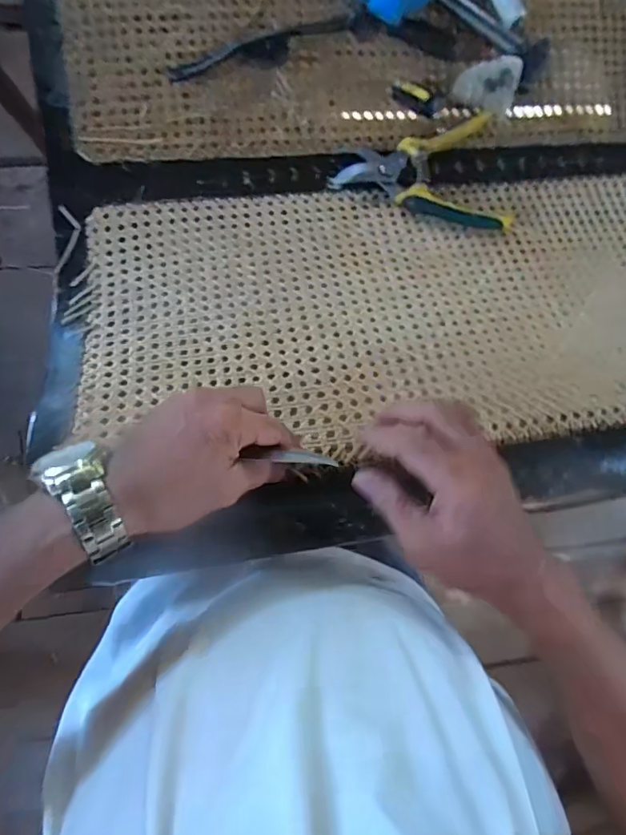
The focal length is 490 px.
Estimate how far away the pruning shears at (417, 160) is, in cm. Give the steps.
Edges: (329, 180), (512, 223)
True size across the line of sight: about 20.1 cm
Size in pixels = sqrt((512 - 329)^2 + (223 - 180)^2) = 188 px
Depth = focal length * true size / size in pixels = 490 * 20.1 / 188 = 52.4 cm
